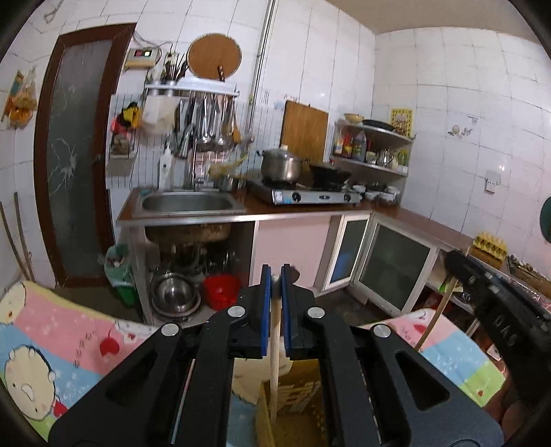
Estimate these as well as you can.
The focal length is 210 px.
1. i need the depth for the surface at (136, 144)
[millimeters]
About 1028 mm.
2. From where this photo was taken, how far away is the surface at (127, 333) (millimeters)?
About 244 mm.
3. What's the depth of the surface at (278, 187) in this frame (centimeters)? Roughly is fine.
About 113 cm.
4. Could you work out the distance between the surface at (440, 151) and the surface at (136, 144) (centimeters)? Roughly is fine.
About 226 cm.
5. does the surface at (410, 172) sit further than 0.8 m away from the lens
Yes.
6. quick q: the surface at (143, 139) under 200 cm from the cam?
Yes.
